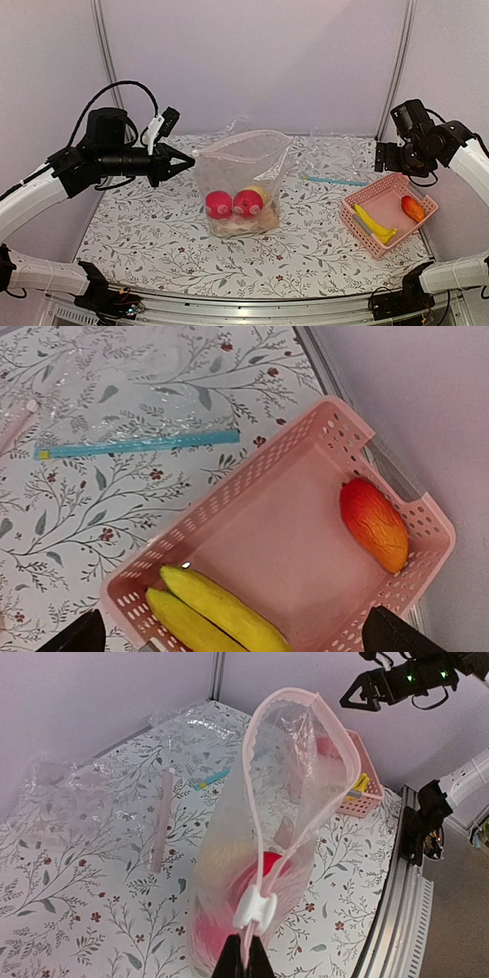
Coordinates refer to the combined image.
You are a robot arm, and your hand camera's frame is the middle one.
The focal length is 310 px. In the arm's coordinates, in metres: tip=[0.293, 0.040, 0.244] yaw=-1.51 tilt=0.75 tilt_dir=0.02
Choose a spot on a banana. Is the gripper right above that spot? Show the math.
Banana: pixel (221, 620)
Spot straight below the gripper: (225, 590)
Gap right in the image ~ -0.005 m
Gap up in the image ~ -0.029 m
Image right, in the arm's axes = (cos(yaw), sin(yaw)) = (cos(-1.51), sin(-1.51)) = (0.061, -0.998)
Image up, in the arm's axes = (-sin(yaw), cos(yaw)) = (0.998, 0.061)
Move = gap right * image right + gap up * image up = -0.005 * (0.061, -0.998) + (-0.029) * (0.998, 0.061) = (-0.029, 0.003) m
Target = tip + move = (0.293, 0.040) + (-0.029, 0.003) = (0.264, 0.043) m
Distance to move = sqrt((-0.029)**2 + 0.003**2) = 0.029 m
Lined up (within 0.02 m)? 0.029 >= 0.02, so no
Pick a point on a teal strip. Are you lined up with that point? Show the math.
Teal strip: pixel (137, 445)
Spot straight below the gripper: (225, 590)
Gap right in the image ~ -0.101 m
Gap up in the image ~ 0.164 m
Image right, in the arm's axes = (cos(yaw), sin(yaw)) = (cos(-1.51), sin(-1.51)) = (0.061, -0.998)
Image up, in the arm's axes = (-sin(yaw), cos(yaw)) = (0.998, 0.061)
Move = gap right * image right + gap up * image up = -0.101 * (0.061, -0.998) + 0.164 * (0.998, 0.061) = (0.158, 0.111) m
Target = tip + move = (0.293, 0.040) + (0.158, 0.111) = (0.451, 0.151) m
Distance to move = sqrt(0.158**2 + 0.111**2) = 0.193 m
Lined up (within 0.02 m)? 0.193 >= 0.02, so no
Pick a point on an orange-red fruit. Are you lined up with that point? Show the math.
Orange-red fruit: pixel (376, 522)
Spot straight below the gripper: (225, 590)
Gap right in the image ~ 0.156 m
Gap up in the image ~ 0.058 m
Image right, in the arm's axes = (cos(yaw), sin(yaw)) = (cos(-1.51), sin(-1.51)) = (0.061, -0.998)
Image up, in the arm's axes = (-sin(yaw), cos(yaw)) = (0.998, 0.061)
Move = gap right * image right + gap up * image up = 0.156 * (0.061, -0.998) + 0.058 * (0.998, 0.061) = (0.067, -0.152) m
Target = tip + move = (0.293, 0.040) + (0.067, -0.152) = (0.360, -0.112) m
Distance to move = sqrt(0.067**2 + (-0.152)**2) = 0.166 m
Lined up (within 0.02 m)? 0.166 >= 0.02, so no
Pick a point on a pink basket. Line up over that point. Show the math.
Pink basket: pixel (338, 422)
Spot straight below the gripper: (225, 590)
Gap right in the image ~ 0.120 m
Gap up in the image ~ 0.160 m
Image right, in the arm's axes = (cos(yaw), sin(yaw)) = (cos(-1.51), sin(-1.51)) = (0.061, -0.998)
Image up, in the arm's axes = (-sin(yaw), cos(yaw)) = (0.998, 0.061)
Move = gap right * image right + gap up * image up = 0.120 * (0.061, -0.998) + 0.160 * (0.998, 0.061) = (0.167, -0.110) m
Target = tip + move = (0.293, 0.040) + (0.167, -0.110) = (0.460, -0.070) m
Distance to move = sqrt(0.167**2 + (-0.110)**2) = 0.200 m
Lined up before moving (within 0.02 m)? 0.200 >= 0.02, so no
